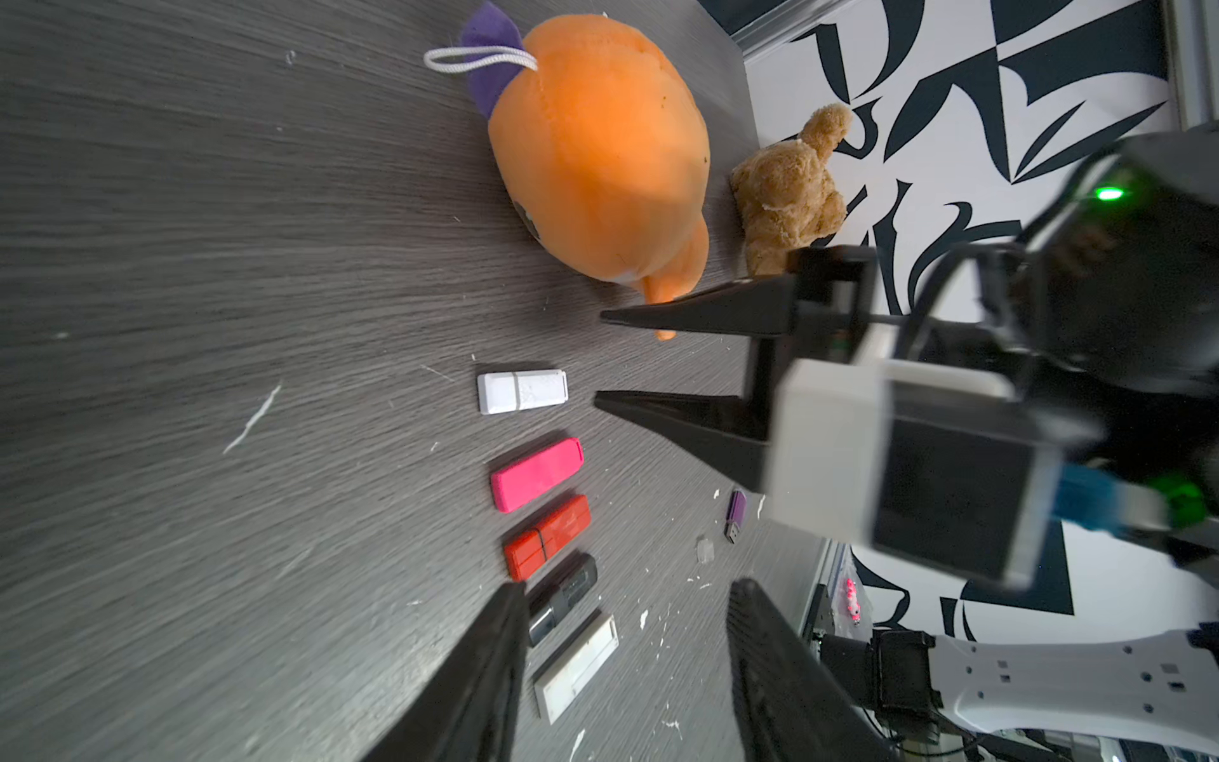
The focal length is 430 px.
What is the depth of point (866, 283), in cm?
14.9
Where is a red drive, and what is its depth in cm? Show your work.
Pixel: (556, 530)
Edges: (508, 569), (588, 503)
Size in pixels = sqrt((588 - 508)^2 + (569 - 503)^2) = 104 px
Actual size ≈ 5.6 cm
Depth = focal length * actual size / size in pixels = 430 * 5.6 / 104 = 23.2 cm
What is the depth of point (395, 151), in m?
0.186
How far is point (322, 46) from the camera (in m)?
0.168
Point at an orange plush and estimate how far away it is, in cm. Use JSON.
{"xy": [594, 122], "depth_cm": 17.4}
